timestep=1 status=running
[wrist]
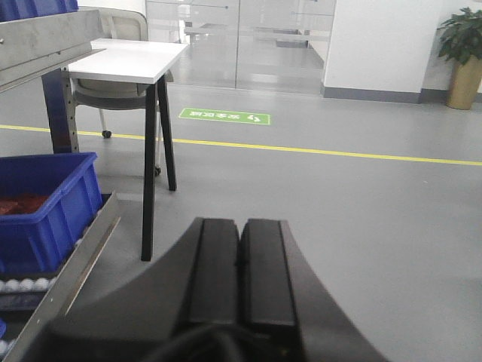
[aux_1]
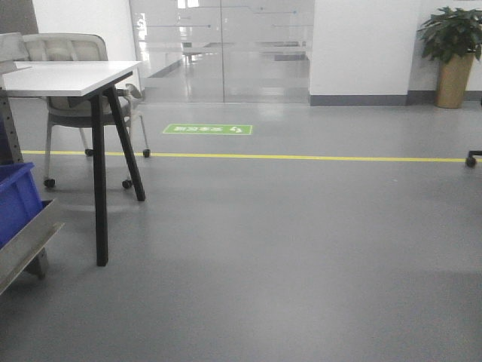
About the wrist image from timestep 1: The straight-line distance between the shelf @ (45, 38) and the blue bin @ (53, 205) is 0.386 metres.
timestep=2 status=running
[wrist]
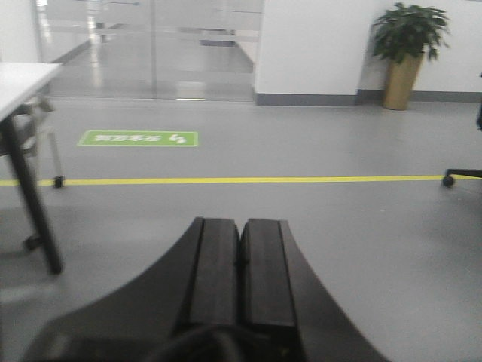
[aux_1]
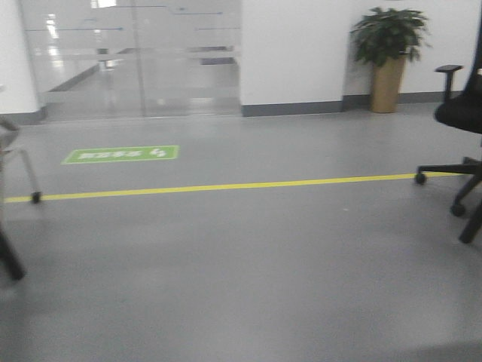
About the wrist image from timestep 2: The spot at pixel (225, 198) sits 1.947 metres from the camera.
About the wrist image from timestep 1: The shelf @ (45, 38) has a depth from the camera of 0.851 metres.
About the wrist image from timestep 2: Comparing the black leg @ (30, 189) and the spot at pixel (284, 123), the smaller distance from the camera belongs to the black leg @ (30, 189).
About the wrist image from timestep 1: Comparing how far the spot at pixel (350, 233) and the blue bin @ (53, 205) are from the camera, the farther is the spot at pixel (350, 233).
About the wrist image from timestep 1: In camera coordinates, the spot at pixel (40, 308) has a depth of 0.815 metres.
